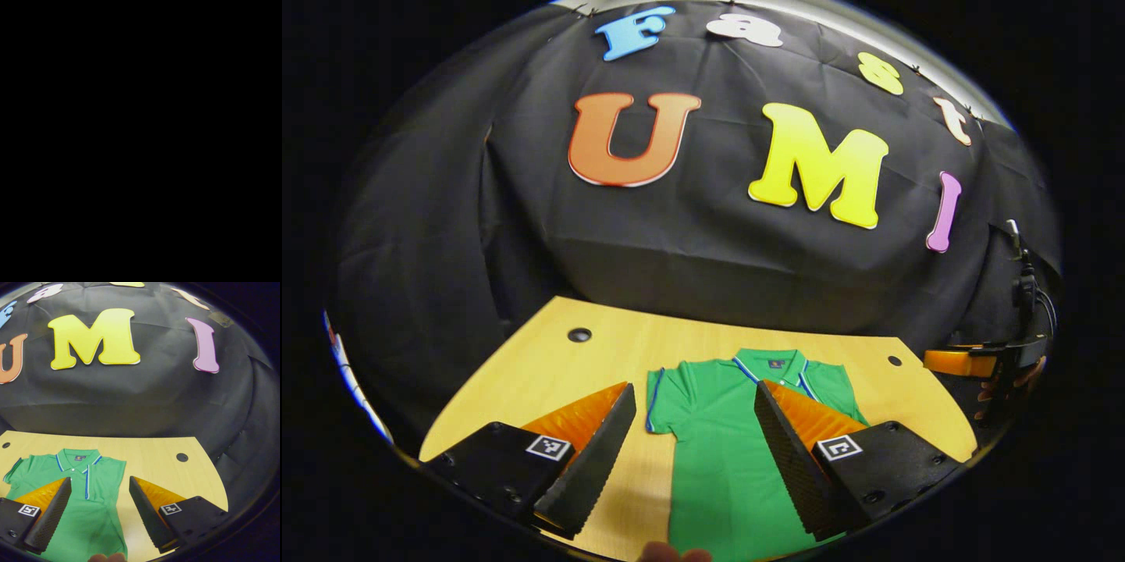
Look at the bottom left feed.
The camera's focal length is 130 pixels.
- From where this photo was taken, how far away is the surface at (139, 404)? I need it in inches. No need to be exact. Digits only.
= 20
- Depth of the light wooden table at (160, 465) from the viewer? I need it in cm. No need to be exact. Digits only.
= 44
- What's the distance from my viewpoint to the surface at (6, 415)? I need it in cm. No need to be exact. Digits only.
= 39
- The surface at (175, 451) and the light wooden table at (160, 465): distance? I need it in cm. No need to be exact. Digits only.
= 12
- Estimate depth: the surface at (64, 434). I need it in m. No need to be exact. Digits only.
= 0.53
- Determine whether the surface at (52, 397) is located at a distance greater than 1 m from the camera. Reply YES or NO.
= NO
